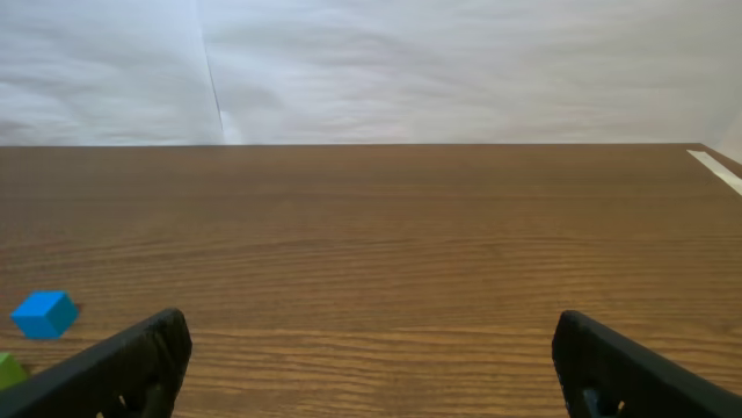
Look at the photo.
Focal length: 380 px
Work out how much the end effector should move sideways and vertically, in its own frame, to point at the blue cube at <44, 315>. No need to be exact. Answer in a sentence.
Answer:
The in-plane displacement from the gripper axis to the blue cube at <44, 315> amounts to 10 inches left and 5 inches down.
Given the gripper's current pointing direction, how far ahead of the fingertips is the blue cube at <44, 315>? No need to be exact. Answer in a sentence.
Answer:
Moving straight along its axis, the tool tip reaches the level of the blue cube at <44, 315> after 6 inches.
